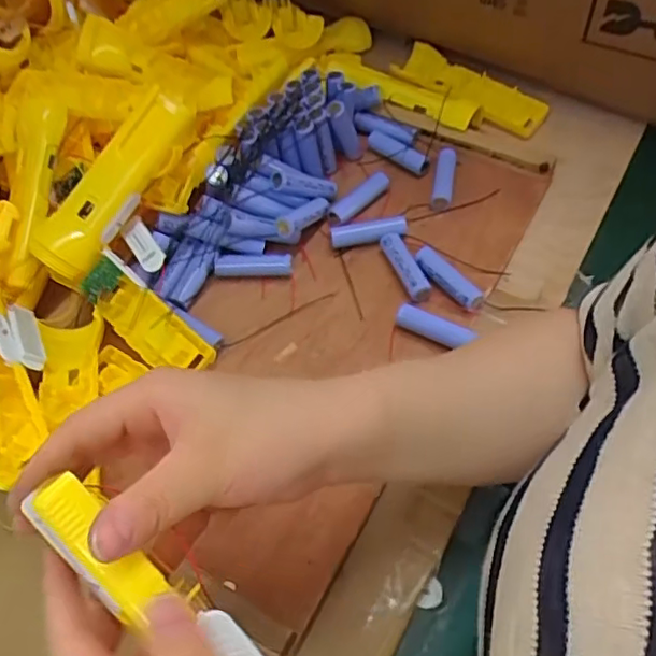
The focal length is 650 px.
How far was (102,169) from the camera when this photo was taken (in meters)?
0.501

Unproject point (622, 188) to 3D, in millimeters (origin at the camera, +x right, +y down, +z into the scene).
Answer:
(281, -133, 618)

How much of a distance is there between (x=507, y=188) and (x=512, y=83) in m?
0.144

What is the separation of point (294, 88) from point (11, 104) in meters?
0.243

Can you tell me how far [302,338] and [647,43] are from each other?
0.386 metres

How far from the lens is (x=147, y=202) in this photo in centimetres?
55.0

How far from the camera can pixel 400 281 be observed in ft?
1.735

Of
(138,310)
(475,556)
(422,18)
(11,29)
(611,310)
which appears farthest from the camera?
(422,18)

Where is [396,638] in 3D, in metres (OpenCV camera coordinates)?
(0.043, 0.195, 0.406)

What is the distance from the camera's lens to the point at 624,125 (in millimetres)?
649

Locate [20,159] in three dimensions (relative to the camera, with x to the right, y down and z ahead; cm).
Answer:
(-25.7, -14.1, 54.0)

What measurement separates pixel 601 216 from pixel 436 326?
0.221m

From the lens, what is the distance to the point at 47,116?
538mm

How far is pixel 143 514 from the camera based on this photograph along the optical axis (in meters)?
0.242

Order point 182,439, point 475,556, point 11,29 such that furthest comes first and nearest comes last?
point 11,29 → point 475,556 → point 182,439

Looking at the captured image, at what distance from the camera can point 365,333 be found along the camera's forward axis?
0.509 meters

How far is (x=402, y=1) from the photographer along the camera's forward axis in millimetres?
653

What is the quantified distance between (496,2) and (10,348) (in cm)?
50.8

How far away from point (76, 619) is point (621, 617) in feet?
0.655

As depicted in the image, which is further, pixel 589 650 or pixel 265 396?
pixel 265 396

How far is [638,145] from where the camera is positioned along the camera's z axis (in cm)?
63.9

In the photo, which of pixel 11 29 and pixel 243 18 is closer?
pixel 11 29

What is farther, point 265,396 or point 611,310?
point 611,310
